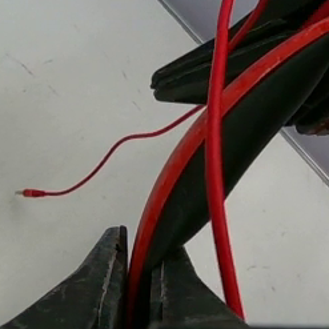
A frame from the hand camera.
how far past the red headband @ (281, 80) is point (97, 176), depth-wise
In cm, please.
41.7 cm

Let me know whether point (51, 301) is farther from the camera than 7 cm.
yep

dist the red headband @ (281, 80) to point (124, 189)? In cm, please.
43.5 cm

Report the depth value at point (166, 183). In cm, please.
11.6 cm

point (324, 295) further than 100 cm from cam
nope

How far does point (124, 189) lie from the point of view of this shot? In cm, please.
54.5 cm

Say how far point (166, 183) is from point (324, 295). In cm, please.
58.0 cm

